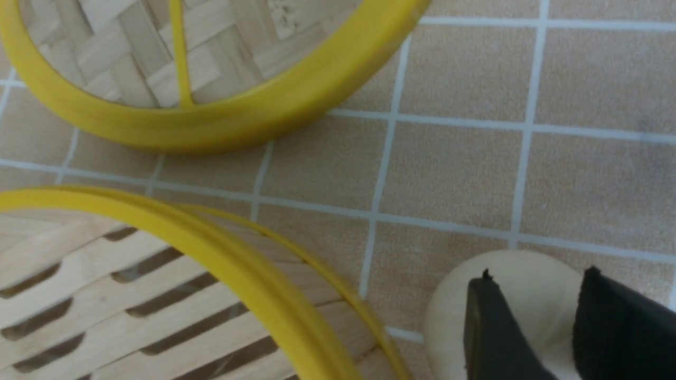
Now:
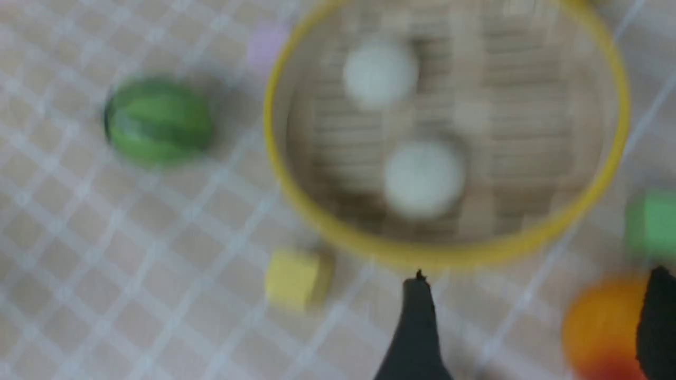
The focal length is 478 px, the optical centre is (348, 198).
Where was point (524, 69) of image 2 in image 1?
[209, 340]
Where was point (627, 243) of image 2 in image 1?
out of view
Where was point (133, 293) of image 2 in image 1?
out of view
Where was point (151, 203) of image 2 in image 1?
out of view
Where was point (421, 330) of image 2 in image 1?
on the gripper
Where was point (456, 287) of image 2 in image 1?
out of view
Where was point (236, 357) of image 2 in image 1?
out of view
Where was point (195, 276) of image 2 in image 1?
out of view
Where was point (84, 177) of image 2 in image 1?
out of view
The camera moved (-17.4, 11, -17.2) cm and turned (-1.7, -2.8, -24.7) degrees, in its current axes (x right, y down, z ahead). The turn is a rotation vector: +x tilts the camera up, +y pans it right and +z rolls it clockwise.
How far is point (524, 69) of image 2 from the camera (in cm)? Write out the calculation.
In image 1: (209, 340)
Lens distortion: small
With the camera's turn undone = (209, 340) rotated by (1.7, 2.8, 24.7) degrees = (192, 259)
Parallax in x = 192 − 524 = -332 px
Pixels from centre = 192 − 348 = -156 px
Depth = (focal length × move right − pixels from centre × move ahead) ÷ parallax = (478 × (-17.4) − (-156) × (-17.2)) ÷ (-332) = (-8317.2 − 2683.2) ÷ (-332) = -11000.4 ÷ (-332) = 33.1 cm
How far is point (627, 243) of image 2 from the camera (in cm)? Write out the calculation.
In image 1: out of view, so can't triangulate
Depth ≈ 30.2 cm
